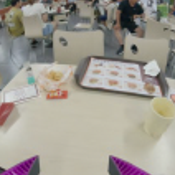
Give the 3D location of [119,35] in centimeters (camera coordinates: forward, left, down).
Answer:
(252.2, -60.6, -97.6)

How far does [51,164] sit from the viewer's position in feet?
1.126

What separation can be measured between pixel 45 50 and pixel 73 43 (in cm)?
204.4

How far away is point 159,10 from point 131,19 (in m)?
0.580

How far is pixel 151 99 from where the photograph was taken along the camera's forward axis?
55.2cm

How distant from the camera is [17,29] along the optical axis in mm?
2289

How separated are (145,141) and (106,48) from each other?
262.8 cm

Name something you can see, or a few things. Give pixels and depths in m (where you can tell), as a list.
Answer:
- pale table (88, 136): 0.421 m
- tray (116, 76): 0.665 m
- yellow-green cup (161, 111)

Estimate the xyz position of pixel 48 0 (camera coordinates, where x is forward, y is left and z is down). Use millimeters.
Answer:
(4180, 1238, -3041)

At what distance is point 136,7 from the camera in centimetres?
214.7

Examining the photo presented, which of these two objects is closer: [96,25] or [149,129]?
[149,129]

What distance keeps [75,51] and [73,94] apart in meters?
0.479

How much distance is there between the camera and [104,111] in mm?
504

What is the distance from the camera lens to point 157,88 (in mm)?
607

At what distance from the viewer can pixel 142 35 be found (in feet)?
5.804

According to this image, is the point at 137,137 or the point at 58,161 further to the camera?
the point at 137,137

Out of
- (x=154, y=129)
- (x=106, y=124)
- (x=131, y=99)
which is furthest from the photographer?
(x=131, y=99)

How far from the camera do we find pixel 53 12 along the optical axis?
2.582m
